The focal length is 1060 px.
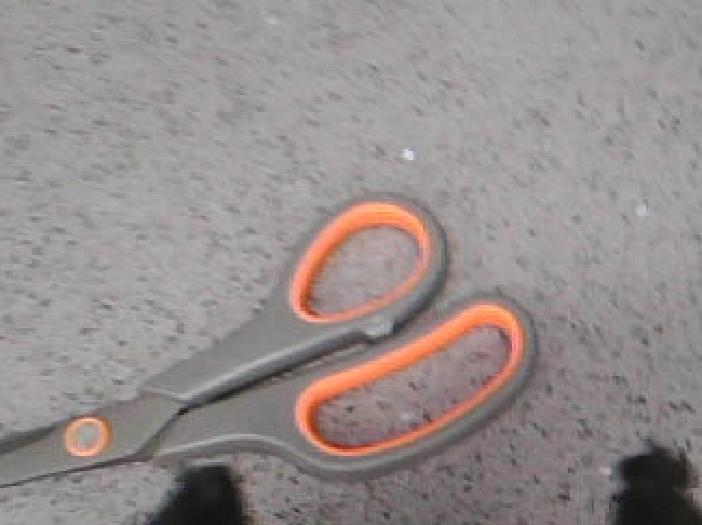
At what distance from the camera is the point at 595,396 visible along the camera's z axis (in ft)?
0.947

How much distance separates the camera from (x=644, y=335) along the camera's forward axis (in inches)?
11.58

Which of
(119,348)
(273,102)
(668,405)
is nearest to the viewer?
(668,405)

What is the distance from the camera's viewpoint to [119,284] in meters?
0.316

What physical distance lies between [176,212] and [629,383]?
14.2 centimetres

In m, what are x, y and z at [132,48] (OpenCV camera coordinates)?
(-0.070, -0.069, 0.350)

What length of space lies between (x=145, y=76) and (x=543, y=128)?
0.127 meters

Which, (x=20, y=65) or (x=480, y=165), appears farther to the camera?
(x=20, y=65)

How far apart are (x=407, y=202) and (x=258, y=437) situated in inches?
3.14

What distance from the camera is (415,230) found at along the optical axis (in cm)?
30.5

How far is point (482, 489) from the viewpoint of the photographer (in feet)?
0.923

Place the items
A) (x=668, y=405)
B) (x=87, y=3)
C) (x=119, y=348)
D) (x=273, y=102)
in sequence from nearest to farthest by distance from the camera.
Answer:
(x=668, y=405) < (x=119, y=348) < (x=273, y=102) < (x=87, y=3)

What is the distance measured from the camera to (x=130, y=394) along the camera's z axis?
0.302 metres

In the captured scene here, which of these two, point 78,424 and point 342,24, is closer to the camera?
point 78,424

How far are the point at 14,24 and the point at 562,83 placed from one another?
7.07 inches

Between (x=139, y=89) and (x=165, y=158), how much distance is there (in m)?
0.028

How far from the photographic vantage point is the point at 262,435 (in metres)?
0.282

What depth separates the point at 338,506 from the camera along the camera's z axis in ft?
0.931

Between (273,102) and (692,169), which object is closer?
(692,169)

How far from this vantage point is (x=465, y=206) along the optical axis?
0.317 m

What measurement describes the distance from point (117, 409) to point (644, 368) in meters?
0.144

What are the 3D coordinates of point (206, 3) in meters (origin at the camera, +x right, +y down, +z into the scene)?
(-0.047, -0.086, 0.355)

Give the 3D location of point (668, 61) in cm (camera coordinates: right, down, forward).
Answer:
(10.0, -6.4, 33.0)
